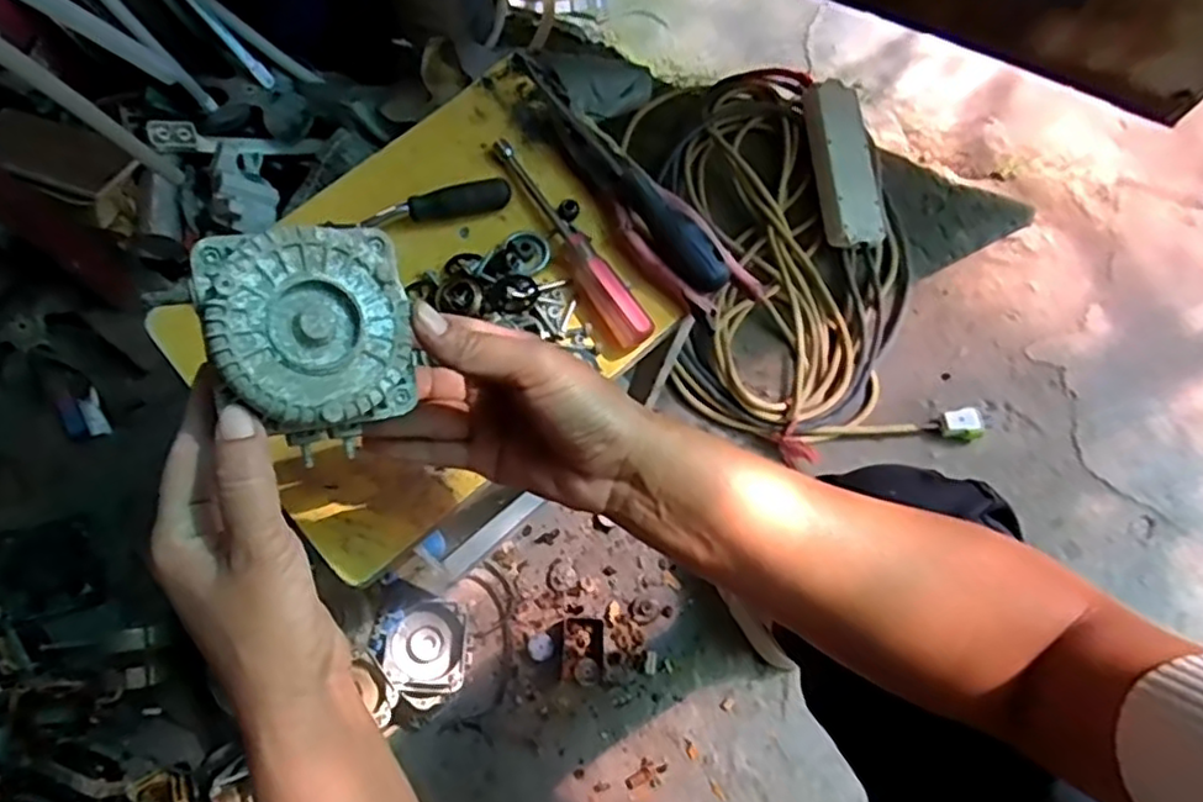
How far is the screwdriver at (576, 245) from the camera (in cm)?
50.6
